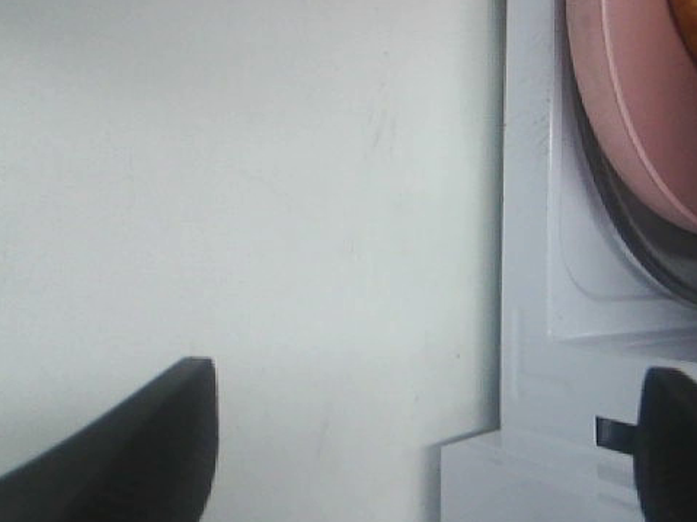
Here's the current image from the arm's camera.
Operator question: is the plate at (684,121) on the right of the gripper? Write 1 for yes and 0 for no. 1
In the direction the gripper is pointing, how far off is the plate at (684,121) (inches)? Around 9.1 in
